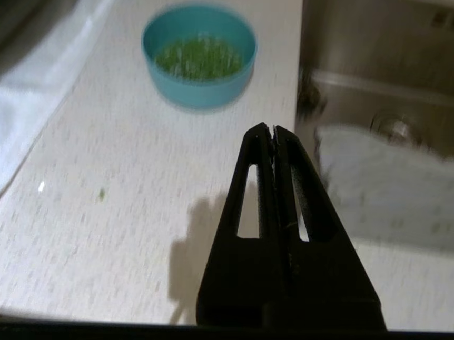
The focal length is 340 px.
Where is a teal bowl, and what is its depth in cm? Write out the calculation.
Location: (187, 20)
Opposite edges: (199, 3), (199, 108)
Span in pixels = 108 - 3 = 105 px
Actual span ≈ 10.5 cm
Depth = focal length × actual span / span in pixels = 340 × 10.5 / 105 = 34.0 cm
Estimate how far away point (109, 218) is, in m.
0.279
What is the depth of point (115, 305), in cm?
24.4
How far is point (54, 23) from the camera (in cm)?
36.4
